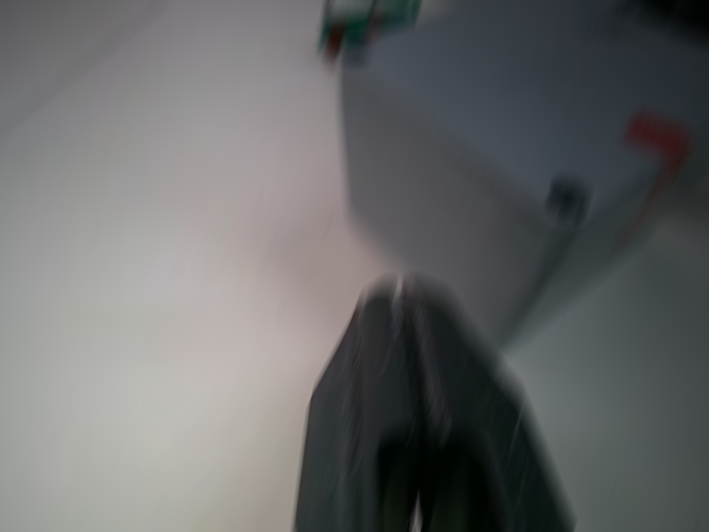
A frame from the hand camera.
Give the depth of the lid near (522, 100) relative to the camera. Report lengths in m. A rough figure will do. 0.10 m
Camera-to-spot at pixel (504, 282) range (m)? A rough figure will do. 0.10 m
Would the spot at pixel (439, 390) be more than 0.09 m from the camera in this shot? No
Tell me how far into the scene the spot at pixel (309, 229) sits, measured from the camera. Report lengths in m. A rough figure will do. 0.15 m
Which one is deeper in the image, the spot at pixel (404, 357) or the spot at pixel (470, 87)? The spot at pixel (470, 87)
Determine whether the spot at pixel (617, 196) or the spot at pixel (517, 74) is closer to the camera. The spot at pixel (617, 196)
